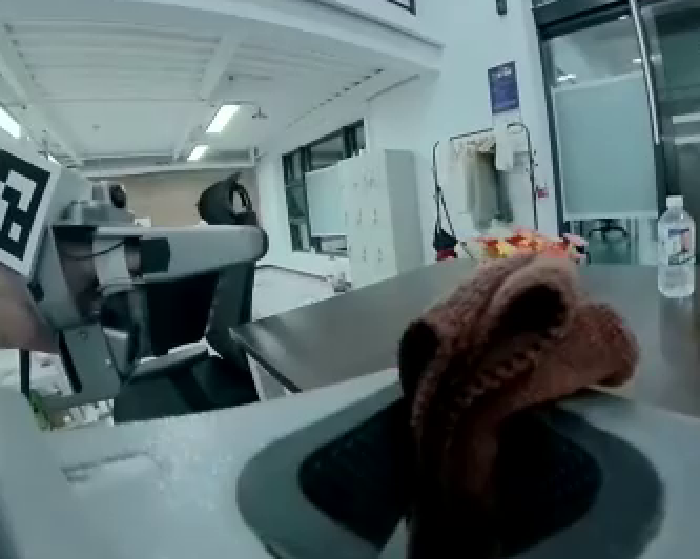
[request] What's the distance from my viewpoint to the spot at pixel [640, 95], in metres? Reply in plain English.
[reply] In this image, the depth of the spot at pixel [640, 95] is roughly 1.48 m.
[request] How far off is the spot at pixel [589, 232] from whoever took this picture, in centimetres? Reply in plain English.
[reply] The camera sees the spot at pixel [589, 232] at a depth of 232 cm.
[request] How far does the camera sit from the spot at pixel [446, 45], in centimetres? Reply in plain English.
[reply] In camera coordinates, the spot at pixel [446, 45] has a depth of 250 cm.
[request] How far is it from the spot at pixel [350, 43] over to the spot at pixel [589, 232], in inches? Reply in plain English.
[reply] Between the spot at pixel [350, 43] and the spot at pixel [589, 232], the distance is 107 in.
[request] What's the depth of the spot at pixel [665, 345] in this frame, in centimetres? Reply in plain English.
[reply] Measured from the camera, the spot at pixel [665, 345] is 30 cm away.
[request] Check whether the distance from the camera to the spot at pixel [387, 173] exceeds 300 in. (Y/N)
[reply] N
